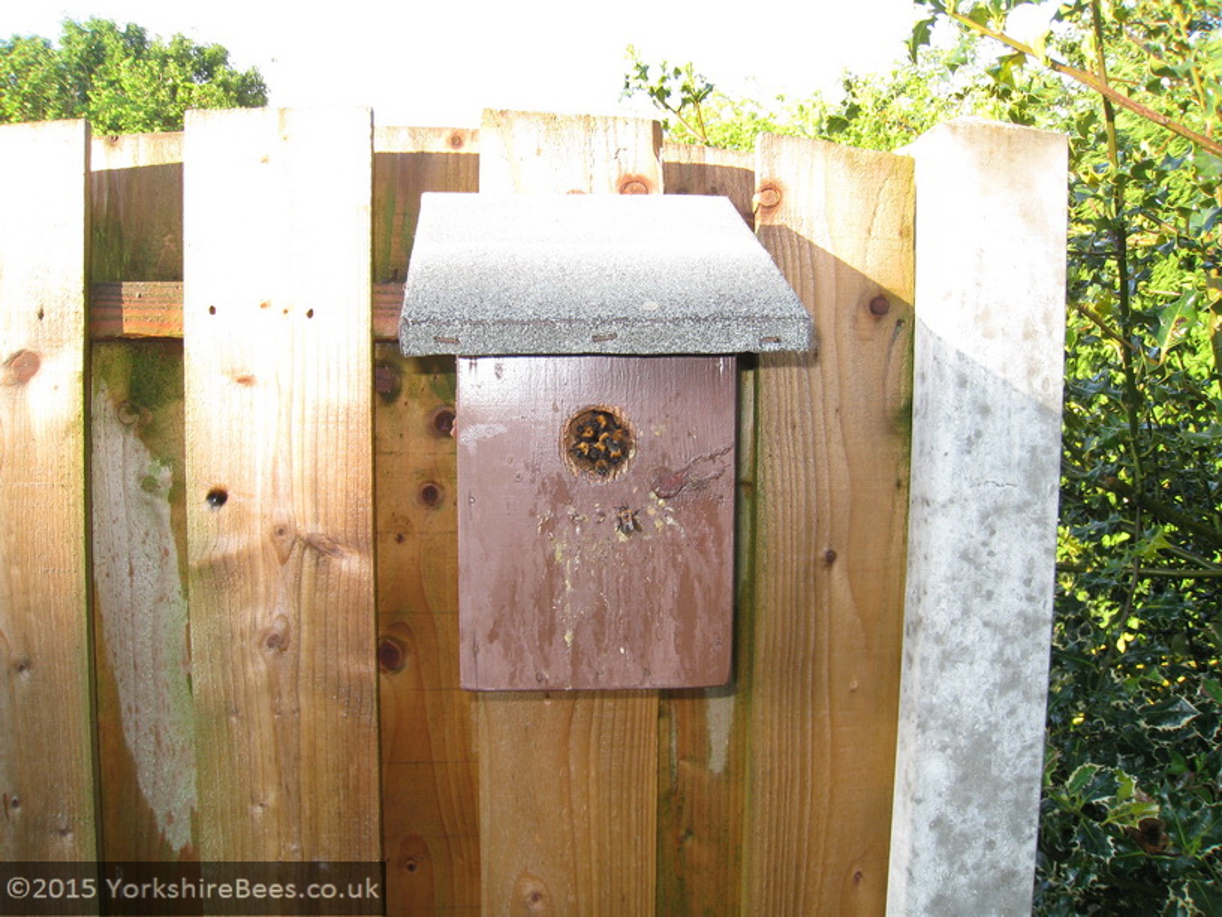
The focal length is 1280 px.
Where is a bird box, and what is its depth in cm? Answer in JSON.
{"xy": [593, 427], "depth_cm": 70.9}
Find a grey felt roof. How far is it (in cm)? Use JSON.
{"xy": [593, 277], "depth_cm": 65.3}
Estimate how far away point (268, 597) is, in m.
0.786
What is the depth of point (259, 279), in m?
0.775
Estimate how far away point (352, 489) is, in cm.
77.9
